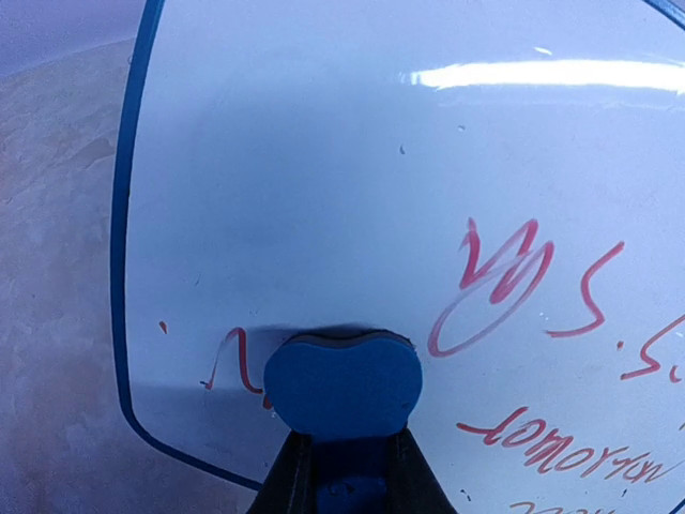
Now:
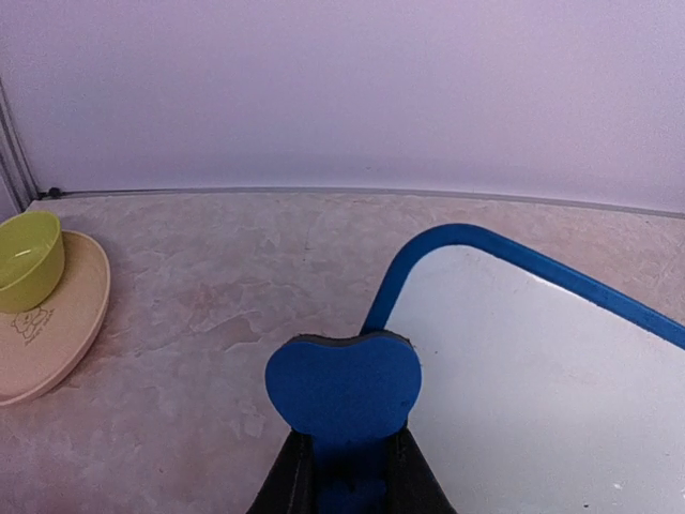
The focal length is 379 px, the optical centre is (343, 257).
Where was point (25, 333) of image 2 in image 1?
out of view
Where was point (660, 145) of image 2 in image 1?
out of view
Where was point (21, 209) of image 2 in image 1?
out of view
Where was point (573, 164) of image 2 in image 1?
out of view
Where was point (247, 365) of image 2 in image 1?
[107, 175]
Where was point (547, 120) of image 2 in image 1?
out of view
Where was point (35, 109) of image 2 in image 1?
out of view
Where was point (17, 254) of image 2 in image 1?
out of view
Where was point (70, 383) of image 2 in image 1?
out of view
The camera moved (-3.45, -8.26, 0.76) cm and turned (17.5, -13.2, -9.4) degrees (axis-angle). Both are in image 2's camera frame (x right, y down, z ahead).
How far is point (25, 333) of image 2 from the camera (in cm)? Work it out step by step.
Same point in image 1: out of view, so can't triangulate
Estimated depth ≈ 24.7 cm
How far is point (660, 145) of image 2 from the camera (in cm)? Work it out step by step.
Same point in image 1: out of view, so can't triangulate
Estimated depth ≈ 43.0 cm
